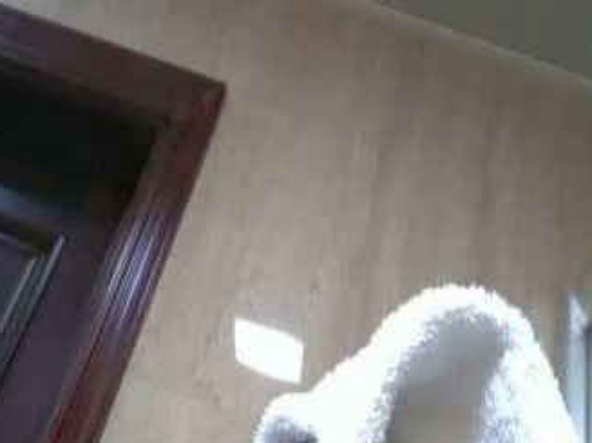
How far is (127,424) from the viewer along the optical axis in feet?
2.178

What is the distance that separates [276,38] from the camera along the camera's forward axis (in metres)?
0.954

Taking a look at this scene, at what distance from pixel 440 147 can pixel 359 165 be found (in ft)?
0.429

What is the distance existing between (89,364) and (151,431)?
9.4 cm

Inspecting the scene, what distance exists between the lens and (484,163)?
87.9 centimetres

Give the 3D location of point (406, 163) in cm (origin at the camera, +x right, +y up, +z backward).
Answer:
(16.2, 6.2, -86.5)

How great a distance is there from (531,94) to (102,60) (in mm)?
668

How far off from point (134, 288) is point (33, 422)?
0.641 ft

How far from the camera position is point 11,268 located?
0.854m

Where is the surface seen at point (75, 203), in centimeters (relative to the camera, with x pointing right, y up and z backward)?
(-34.0, 2.0, -91.2)

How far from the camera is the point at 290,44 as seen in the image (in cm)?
95.1

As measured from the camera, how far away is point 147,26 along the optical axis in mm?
944

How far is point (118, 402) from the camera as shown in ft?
2.208

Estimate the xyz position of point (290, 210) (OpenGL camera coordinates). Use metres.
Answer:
(-0.007, 0.010, -0.811)

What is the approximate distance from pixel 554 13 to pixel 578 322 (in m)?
0.373

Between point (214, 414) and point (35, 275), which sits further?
point (35, 275)

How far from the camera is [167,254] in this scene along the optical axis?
0.763 meters

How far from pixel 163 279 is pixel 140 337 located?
65mm

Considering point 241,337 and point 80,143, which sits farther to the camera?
point 80,143

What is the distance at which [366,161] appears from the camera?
86.0 cm
